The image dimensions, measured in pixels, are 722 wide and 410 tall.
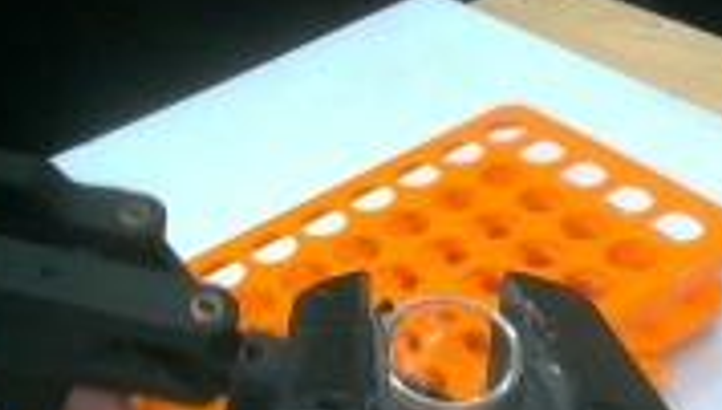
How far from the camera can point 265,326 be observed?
29.6 cm

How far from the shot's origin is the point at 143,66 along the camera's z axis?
1143 mm

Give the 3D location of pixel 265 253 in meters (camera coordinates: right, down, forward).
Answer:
(-0.038, 0.020, 0.349)

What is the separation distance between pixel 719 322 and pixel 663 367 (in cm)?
3.3

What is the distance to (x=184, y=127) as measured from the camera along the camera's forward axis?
1.648 ft

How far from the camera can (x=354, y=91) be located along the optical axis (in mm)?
511

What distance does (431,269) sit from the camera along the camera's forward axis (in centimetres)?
30.5

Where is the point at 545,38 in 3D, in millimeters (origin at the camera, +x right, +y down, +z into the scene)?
(116, -103, 573)

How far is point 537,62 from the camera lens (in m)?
0.511

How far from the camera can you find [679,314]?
12.28 inches

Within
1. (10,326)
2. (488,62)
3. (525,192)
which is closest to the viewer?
(10,326)

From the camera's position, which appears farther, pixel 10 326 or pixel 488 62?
pixel 488 62

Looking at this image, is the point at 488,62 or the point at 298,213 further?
the point at 488,62

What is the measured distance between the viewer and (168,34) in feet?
3.799

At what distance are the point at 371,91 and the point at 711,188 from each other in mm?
195

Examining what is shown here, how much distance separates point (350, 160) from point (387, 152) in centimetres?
1.9

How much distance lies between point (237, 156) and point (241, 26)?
0.812 meters

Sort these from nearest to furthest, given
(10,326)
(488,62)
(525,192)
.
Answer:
(10,326)
(525,192)
(488,62)

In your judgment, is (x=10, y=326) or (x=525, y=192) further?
(x=525, y=192)

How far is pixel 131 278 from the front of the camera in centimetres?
13.5

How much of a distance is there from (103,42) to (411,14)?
0.613m

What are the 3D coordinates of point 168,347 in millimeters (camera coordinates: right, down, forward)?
(-31, 23, 140)

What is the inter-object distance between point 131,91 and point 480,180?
0.867 metres
